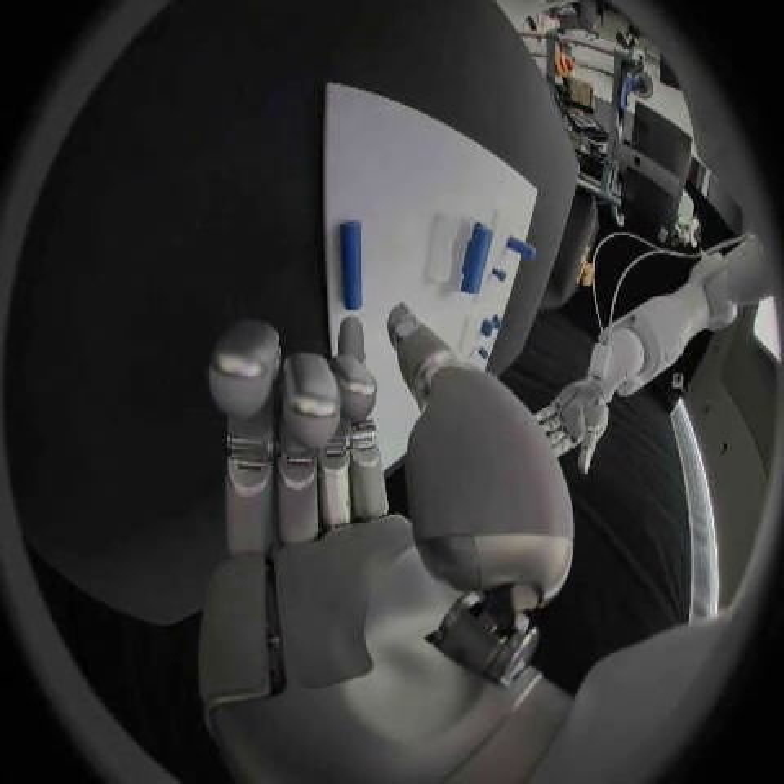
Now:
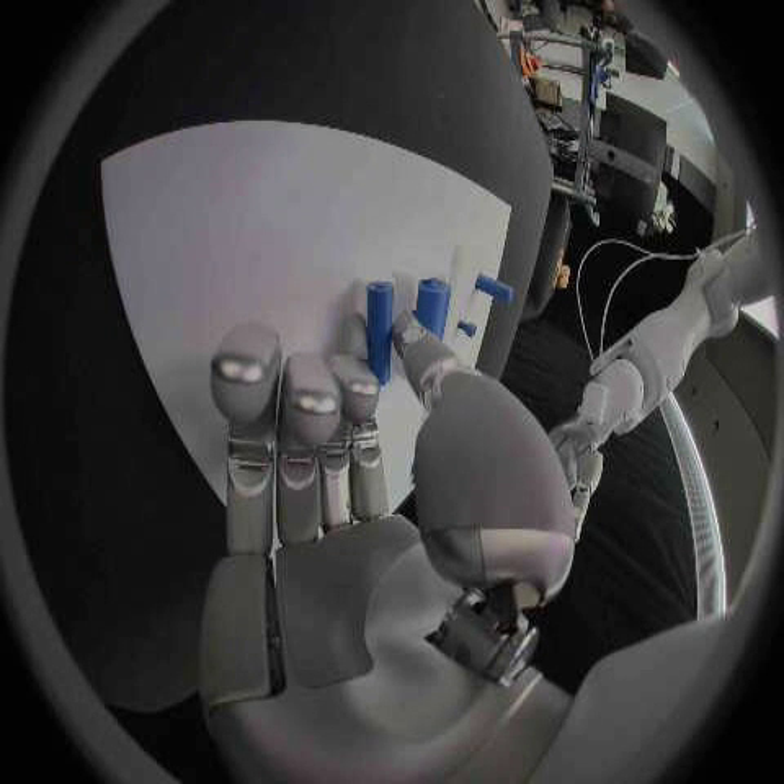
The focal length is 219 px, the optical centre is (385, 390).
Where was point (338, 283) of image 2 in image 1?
[427, 208]
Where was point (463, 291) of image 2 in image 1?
[498, 244]
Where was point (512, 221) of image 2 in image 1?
[538, 202]
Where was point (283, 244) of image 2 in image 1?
[405, 173]
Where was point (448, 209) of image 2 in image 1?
[491, 181]
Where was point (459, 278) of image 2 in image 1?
[496, 233]
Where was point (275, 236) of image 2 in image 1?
[402, 166]
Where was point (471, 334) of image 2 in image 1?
[502, 279]
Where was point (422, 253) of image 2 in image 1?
[473, 206]
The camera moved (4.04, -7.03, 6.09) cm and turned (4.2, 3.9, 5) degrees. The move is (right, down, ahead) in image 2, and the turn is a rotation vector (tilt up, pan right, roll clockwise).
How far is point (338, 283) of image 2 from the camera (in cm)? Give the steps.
In image 1: (427, 208)
Lens distortion: too large to triangulate
Depth: about 11.4 cm
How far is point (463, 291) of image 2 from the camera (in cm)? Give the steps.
In image 1: (498, 244)
Lens distortion: too large to triangulate
Depth: about 21.5 cm
